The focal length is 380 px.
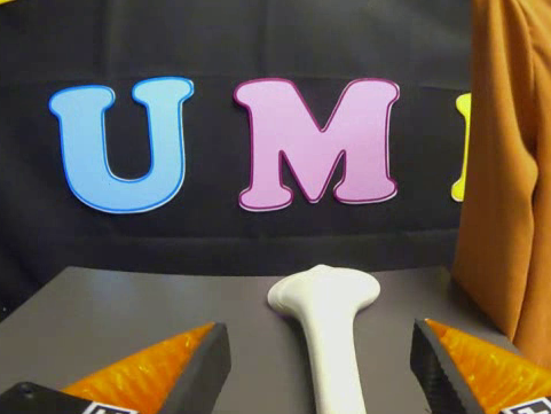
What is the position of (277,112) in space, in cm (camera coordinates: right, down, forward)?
(0.2, -22.6, 76.9)

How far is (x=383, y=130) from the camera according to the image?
80.4 centimetres

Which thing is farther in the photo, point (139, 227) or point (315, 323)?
point (139, 227)

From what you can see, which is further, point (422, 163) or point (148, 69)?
point (422, 163)

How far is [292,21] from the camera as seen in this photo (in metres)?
0.714

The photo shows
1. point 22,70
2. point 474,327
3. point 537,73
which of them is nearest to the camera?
point 537,73

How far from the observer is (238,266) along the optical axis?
0.856 metres

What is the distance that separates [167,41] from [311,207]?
20.50 inches

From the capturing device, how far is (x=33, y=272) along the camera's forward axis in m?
0.801

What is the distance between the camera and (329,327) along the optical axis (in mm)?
284

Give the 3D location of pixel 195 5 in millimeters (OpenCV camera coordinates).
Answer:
(-185, -483, 678)

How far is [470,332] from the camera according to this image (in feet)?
1.029

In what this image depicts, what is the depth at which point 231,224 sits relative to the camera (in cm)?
82.7

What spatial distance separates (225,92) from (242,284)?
1.587ft

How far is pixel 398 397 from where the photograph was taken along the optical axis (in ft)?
0.790

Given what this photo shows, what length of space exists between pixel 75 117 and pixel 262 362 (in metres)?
0.699

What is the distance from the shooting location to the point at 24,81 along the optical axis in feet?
2.205

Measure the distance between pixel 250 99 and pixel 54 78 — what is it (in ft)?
1.488

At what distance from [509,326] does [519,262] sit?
7.8 centimetres

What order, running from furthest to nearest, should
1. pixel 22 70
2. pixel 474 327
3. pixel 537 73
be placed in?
pixel 22 70 → pixel 474 327 → pixel 537 73

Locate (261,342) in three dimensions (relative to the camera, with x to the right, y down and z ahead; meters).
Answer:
(-0.016, 0.147, 0.334)

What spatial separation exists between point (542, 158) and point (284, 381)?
308 millimetres

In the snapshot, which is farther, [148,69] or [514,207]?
[148,69]
